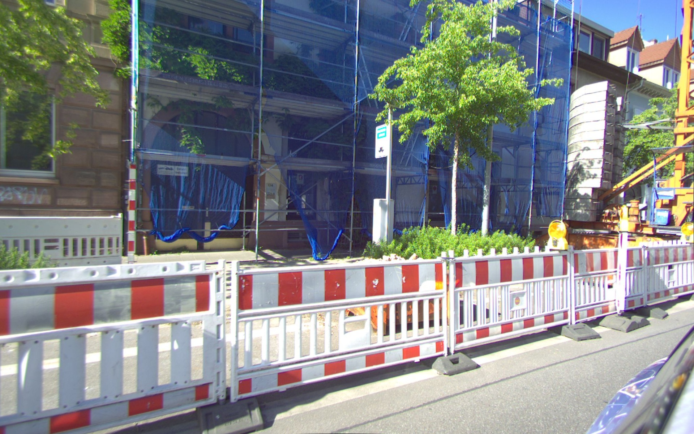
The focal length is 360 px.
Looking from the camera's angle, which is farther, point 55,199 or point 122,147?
point 122,147

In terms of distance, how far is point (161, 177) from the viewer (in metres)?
9.19

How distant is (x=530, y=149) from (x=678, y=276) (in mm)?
10405

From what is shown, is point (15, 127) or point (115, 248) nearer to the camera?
point (115, 248)

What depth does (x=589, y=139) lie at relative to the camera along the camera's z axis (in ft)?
34.9

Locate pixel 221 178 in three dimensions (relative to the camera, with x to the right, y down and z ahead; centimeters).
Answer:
(-272, -74, 808)

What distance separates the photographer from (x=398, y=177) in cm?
1218

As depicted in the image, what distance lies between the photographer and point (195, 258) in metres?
8.42

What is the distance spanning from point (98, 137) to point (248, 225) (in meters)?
3.99

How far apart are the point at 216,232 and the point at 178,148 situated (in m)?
2.77

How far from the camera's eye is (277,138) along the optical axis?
33.9ft

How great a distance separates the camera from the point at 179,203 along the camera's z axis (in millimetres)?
7624

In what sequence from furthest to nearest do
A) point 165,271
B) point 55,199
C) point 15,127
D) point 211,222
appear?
point 15,127 → point 211,222 → point 55,199 → point 165,271

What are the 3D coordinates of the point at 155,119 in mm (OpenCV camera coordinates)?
(-4631, -2220, 8883)

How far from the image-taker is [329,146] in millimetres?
11060

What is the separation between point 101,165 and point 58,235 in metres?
2.41

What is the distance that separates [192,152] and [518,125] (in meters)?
13.4

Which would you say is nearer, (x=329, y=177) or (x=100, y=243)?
(x=100, y=243)

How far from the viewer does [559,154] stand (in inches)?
658

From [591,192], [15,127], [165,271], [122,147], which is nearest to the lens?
[165,271]

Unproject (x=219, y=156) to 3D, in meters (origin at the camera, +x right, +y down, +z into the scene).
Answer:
(-2.79, -1.23, 8.11)

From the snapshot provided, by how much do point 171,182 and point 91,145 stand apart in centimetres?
233

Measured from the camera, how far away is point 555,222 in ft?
55.1
